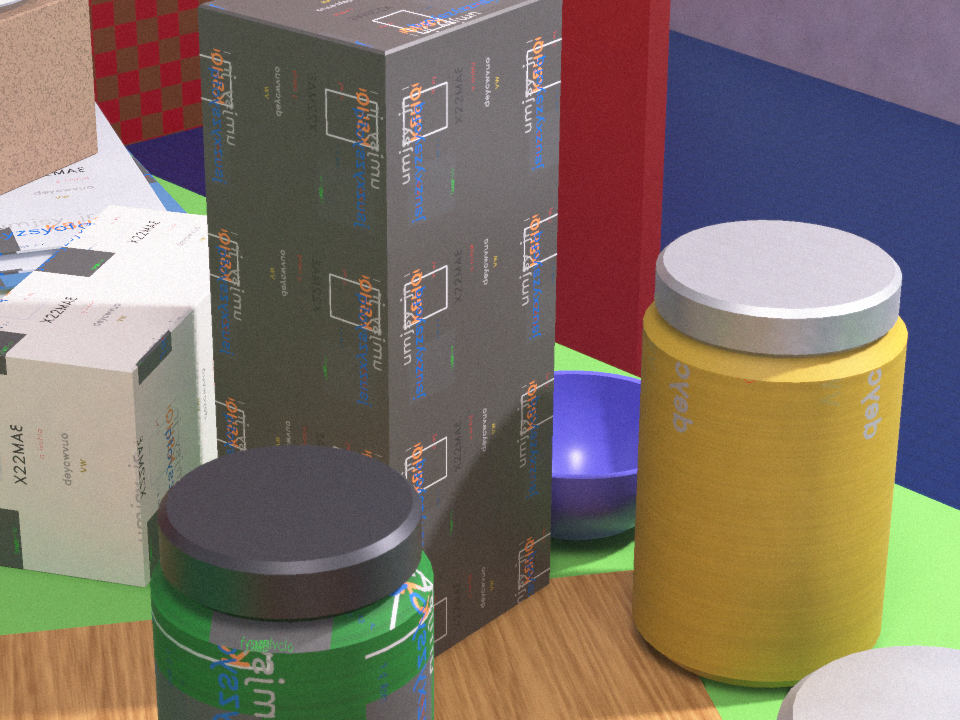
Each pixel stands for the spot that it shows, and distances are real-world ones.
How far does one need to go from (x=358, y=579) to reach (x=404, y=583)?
0.020 meters

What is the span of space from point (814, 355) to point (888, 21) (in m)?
3.185

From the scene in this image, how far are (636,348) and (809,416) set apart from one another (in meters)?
1.860

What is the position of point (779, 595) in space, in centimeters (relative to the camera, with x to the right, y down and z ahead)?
(8.7, 6.8, 69.1)

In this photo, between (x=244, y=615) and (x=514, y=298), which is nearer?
(x=244, y=615)

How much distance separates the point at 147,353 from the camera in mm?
741

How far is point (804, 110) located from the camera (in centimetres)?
375.8

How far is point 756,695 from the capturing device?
0.708m

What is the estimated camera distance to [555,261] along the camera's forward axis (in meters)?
0.717

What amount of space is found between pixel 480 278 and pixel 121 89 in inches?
115.57

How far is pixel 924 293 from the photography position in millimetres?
3099

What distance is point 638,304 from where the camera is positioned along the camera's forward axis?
250.4cm

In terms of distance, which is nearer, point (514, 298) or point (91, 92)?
point (514, 298)

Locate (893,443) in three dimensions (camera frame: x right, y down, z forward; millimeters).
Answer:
(120, 24, 694)

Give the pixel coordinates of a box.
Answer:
[394, 260]

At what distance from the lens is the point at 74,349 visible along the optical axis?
0.743m

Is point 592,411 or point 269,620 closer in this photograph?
point 269,620

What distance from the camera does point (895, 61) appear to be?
12.361 ft
